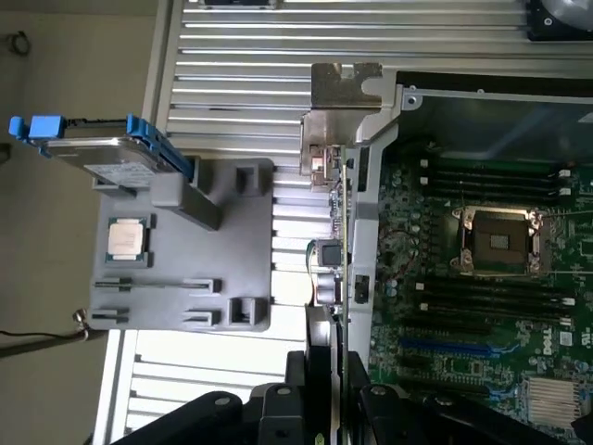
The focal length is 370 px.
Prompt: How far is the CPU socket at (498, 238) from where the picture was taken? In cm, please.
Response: 39.3

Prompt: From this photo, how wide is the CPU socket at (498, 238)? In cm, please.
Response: 8.3

